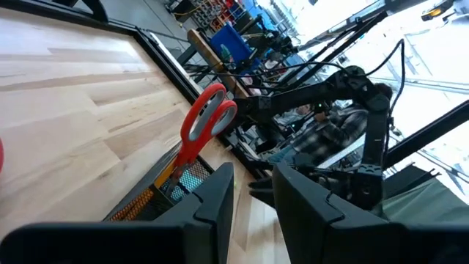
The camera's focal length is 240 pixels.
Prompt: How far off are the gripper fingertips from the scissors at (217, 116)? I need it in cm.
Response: 16.1 cm

